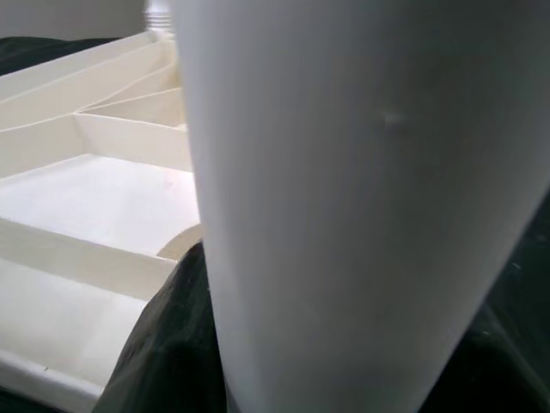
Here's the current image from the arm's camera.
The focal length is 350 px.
Work out how far the surface at (196, 305) is from the camera's viewpoint. I need it in mm.
61

How far off is the leg at (369, 199) from whoever took this picture in mm?
49

How far from the surface at (500, 90) is the leg at (369, 199) in mm?
22

What's the length of the vector from the surface at (232, 163) to the surface at (196, 305) in mm?
26

How far away does the surface at (366, 225) sit from the point where this was shot in mm?
51

Tell me if the surface at (365, 82) is beyond 60mm from the camera.
No

Distance from camera to the surface at (232, 163): does it exceed 40mm?
Yes

